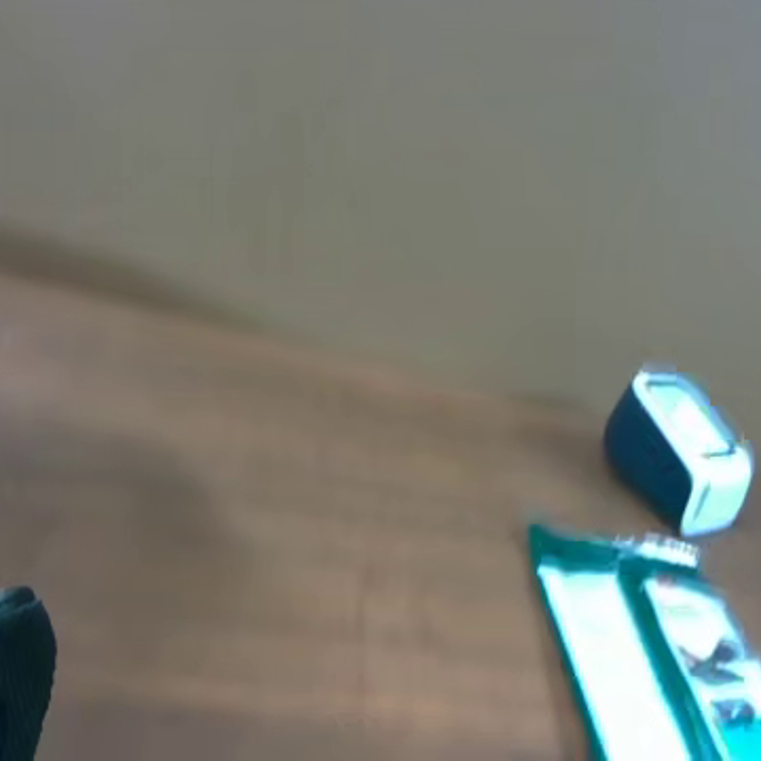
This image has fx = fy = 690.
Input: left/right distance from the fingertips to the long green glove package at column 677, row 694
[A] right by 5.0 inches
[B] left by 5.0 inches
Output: [A] right by 5.0 inches
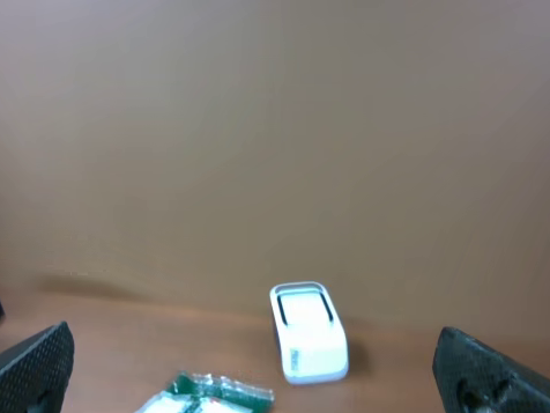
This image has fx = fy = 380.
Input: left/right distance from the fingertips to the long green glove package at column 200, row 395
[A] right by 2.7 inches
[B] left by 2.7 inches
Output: [B] left by 2.7 inches
